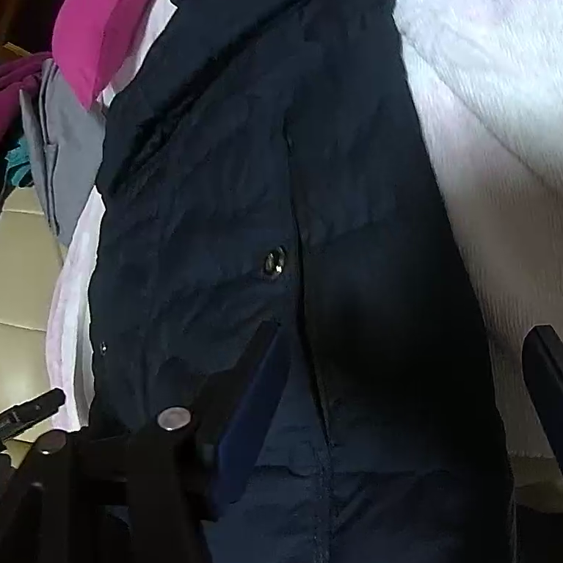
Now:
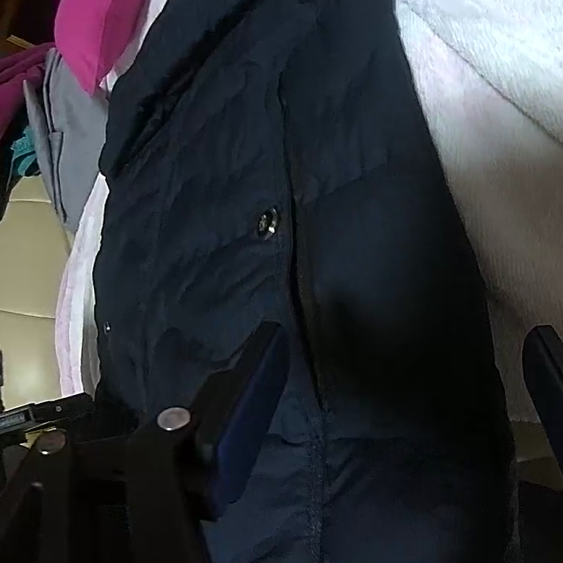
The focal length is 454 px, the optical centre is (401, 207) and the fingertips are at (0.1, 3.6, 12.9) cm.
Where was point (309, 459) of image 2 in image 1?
[316, 489]
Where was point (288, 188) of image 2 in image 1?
[294, 227]
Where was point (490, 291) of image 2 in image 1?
[491, 334]
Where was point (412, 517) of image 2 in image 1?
[418, 545]
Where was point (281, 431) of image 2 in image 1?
[289, 462]
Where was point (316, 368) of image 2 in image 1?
[322, 398]
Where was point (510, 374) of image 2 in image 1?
[508, 412]
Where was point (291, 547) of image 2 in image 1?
out of view
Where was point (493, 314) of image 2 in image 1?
[494, 356]
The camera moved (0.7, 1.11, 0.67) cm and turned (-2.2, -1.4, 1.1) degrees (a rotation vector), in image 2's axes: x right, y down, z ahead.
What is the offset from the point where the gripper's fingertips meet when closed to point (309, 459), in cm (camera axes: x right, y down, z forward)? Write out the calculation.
Match in image 1: (316, 489)
Lens distortion: large, but it has little effect on this depth
Without the rotation = (316, 489) rotated by (2.2, 1.4, -1.1) degrees = (334, 466)
Shift in x = 334 - 309 = 25 px
Pixels from centre = 334 - 401 = -67 px
Depth = (focal length * move right - pixels from centre * move ahead) / shift = (454 * 0.7 - (-67) * 0.67) / 25 = (317.8 - (-44.89)) / 25 = 362.69 / 25 = 14.5 cm
Right of the camera ~ -3.4 cm
Down from the camera ~ 9.2 cm
From the fingertips = (right, down, depth) - fingertips = (-3.4, 9.2, 14.5) - (0.1, 3.6, 12.9) = (-3.5, 5.6, 1.6) cm
Between the fingers? no
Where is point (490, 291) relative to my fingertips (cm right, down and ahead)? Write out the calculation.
Match in image 1: (491, 334)
Lens distortion: too large to triangulate
Depth by eye ~ 15.2 cm
Right of the camera = (x - centre x) * depth / focal length = (490 - 401) * 15.2 / 454 = 3.0 cm
Down from the camera = (y - centre y) * depth / focal length = (291 - 207) * 15.2 / 454 = 2.8 cm
From the fingertips = (right, down, depth) - fingertips = (3.0, 2.8, 15.2) - (0.1, 3.6, 12.9) = (2.9, -0.8, 2.3) cm
Between the fingers? no
